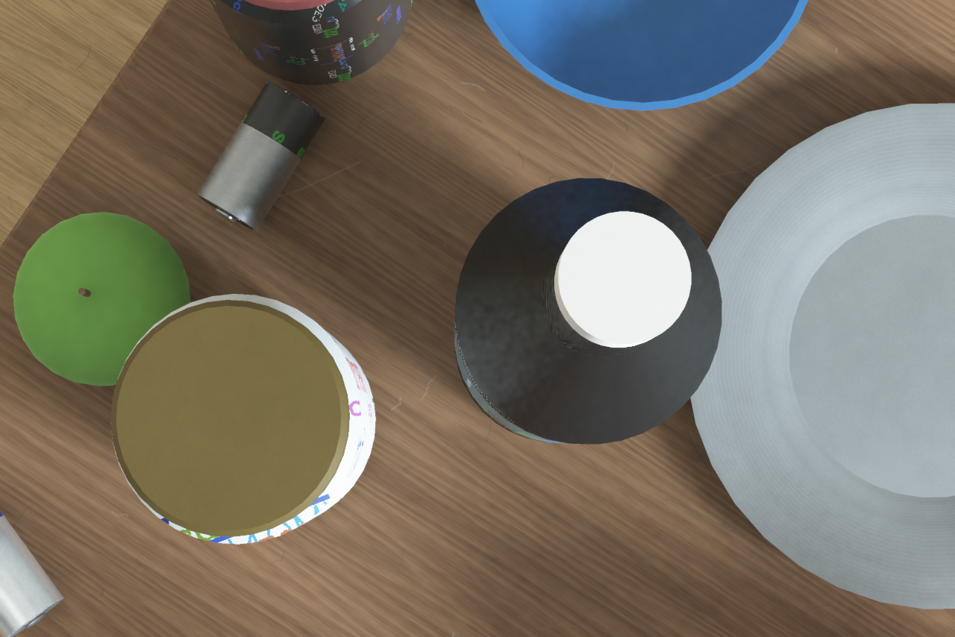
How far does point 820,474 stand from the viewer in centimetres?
72.7

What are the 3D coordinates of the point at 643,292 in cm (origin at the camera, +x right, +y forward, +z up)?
(3.7, 43.6, 0.6)

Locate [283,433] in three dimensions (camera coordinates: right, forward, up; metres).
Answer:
(-0.059, 0.592, -0.035)

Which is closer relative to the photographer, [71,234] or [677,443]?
[71,234]

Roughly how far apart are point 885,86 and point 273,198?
23.8 centimetres

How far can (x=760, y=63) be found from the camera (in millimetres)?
708

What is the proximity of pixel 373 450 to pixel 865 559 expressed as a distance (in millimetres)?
188

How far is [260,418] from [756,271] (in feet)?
0.732

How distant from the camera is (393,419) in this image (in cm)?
73.4

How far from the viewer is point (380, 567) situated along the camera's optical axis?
0.730 meters

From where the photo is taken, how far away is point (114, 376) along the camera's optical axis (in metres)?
0.692

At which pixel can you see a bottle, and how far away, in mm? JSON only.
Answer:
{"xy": [586, 313], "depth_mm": 435}

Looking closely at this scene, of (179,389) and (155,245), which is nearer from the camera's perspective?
(179,389)

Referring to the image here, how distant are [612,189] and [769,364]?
206 mm

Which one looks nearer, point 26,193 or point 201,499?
point 201,499

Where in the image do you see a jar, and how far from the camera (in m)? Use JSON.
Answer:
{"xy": [241, 419], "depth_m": 0.592}

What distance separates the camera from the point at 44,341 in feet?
2.244

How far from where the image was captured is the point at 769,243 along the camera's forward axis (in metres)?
0.727

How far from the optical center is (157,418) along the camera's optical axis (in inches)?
23.29
